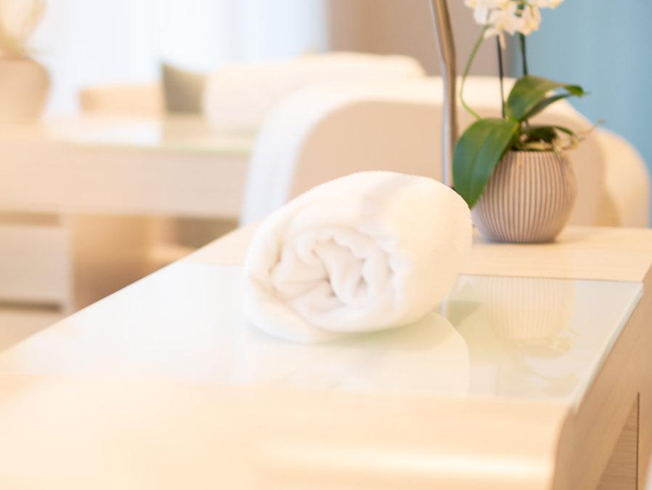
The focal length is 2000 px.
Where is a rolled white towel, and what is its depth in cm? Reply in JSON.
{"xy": [356, 257], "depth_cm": 183.2}
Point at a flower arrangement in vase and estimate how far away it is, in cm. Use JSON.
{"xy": [512, 140], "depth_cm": 241.0}
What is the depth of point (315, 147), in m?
3.02
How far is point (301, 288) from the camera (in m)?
1.86
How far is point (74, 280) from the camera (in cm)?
351.6
